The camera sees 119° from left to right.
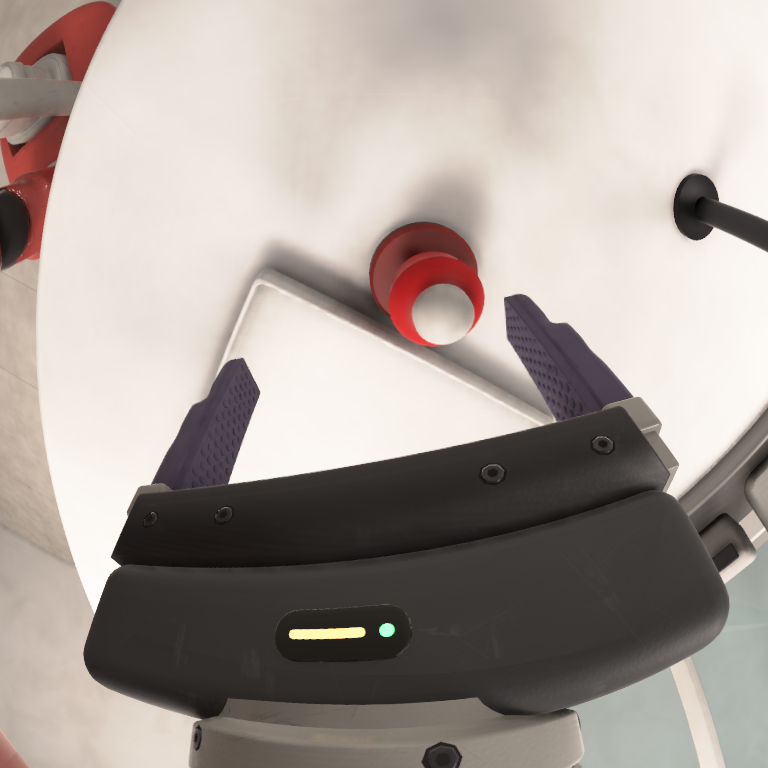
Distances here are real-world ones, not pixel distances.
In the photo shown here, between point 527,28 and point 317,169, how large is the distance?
0.148 metres

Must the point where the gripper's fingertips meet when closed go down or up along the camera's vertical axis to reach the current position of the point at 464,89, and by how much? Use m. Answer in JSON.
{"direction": "up", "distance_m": 0.141}

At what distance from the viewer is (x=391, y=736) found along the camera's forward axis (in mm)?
26

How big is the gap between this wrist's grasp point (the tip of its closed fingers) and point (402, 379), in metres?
0.104

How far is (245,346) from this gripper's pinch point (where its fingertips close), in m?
0.117

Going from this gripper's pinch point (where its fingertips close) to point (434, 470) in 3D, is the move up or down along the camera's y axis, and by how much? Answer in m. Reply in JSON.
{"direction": "down", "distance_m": 0.031}

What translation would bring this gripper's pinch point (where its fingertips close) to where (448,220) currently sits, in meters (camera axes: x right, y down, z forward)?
(0.041, -0.078, 0.044)

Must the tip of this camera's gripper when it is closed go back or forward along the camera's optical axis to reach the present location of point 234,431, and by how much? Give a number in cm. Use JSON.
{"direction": "back", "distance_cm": 2.1}

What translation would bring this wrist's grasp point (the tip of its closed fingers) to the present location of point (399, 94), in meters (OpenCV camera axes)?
(0.012, -0.135, 0.000)

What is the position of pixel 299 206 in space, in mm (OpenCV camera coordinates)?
(-47, -98, 185)

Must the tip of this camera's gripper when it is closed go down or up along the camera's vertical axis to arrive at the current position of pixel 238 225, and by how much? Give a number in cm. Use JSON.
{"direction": "up", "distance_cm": 7.5}

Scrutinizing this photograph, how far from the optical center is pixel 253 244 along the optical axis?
19.5cm

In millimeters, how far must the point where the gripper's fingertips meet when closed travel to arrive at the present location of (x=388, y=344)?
64

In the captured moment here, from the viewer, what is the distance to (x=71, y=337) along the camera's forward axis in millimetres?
213

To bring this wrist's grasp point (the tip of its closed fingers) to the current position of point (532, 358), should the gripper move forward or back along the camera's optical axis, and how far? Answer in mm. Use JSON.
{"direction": "back", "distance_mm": 31}

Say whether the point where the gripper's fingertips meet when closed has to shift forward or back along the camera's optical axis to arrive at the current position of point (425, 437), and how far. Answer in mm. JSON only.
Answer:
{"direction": "forward", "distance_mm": 135}

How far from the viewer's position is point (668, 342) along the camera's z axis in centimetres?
25.3

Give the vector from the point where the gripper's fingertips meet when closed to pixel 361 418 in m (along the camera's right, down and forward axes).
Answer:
(-0.012, 0.041, 0.120)

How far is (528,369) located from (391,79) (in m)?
0.161

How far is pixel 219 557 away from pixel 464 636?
0.043m
